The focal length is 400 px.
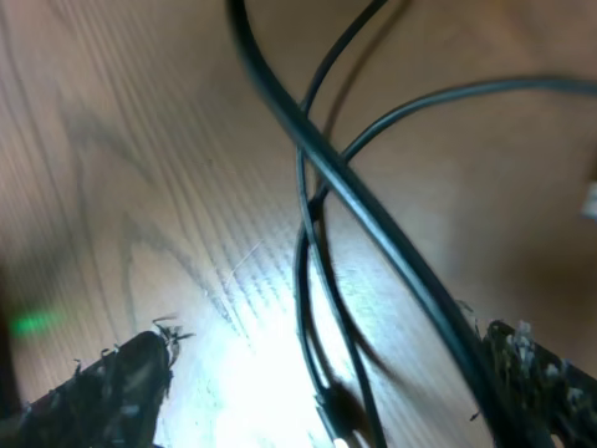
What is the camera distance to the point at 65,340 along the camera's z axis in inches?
11.01

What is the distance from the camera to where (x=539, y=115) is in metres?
0.158

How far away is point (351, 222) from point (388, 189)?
0.91 inches

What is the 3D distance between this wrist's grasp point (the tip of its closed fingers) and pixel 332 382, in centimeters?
10.5

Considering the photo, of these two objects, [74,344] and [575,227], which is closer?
[575,227]

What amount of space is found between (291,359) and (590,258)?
0.449ft

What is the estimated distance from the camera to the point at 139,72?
0.858 ft

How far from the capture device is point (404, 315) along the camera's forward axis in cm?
17.7

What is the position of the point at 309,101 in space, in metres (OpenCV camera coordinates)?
(0.006, -0.062, 0.204)

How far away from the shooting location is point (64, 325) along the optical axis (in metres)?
0.281

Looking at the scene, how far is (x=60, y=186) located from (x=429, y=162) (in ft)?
0.835

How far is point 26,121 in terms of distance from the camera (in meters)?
0.314

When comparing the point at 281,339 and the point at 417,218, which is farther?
the point at 281,339

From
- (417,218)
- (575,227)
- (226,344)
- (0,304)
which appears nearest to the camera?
(575,227)

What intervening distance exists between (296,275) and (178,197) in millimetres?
90

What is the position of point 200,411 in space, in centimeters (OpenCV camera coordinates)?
(-5.4, 10.4, 22.5)

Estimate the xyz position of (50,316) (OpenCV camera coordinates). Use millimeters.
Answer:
(-174, 65, 288)

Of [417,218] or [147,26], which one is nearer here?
[417,218]

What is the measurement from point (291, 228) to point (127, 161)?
127mm

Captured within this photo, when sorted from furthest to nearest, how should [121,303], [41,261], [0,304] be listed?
1. [0,304]
2. [41,261]
3. [121,303]

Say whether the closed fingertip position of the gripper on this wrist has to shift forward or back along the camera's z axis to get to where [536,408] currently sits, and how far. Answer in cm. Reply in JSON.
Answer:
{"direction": "back", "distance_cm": 2.5}

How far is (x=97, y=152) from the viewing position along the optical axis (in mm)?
275

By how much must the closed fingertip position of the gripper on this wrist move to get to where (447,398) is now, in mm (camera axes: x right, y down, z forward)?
(60, 39, 73)

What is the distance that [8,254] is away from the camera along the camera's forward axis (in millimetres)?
315

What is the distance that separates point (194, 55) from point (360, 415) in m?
0.216

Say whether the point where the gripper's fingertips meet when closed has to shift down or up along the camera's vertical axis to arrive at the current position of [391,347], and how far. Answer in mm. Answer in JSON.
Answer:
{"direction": "down", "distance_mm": 21}

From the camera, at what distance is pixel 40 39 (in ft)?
1.026
